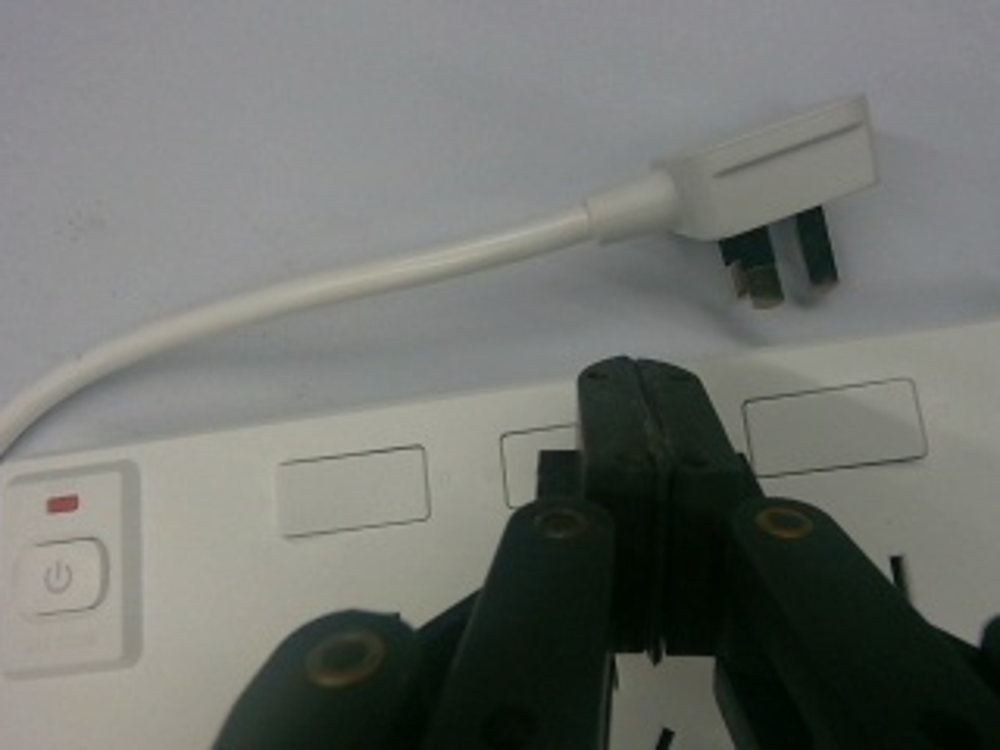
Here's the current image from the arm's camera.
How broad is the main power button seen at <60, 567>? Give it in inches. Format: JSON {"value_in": 0.5}
